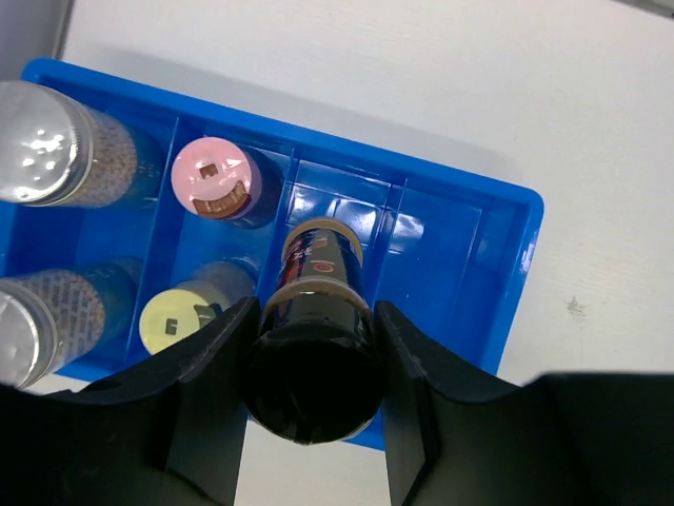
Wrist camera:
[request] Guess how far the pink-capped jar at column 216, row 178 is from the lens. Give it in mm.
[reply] roughly 237 millimeters
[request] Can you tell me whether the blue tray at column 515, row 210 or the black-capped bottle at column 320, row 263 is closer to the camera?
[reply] the black-capped bottle
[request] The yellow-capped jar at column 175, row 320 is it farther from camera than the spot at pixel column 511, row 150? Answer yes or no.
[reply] no
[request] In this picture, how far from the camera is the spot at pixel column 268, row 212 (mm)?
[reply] roughly 319 millimeters
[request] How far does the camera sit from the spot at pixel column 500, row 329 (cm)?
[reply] roughly 28 centimeters
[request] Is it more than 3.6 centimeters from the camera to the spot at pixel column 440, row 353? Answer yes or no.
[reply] yes
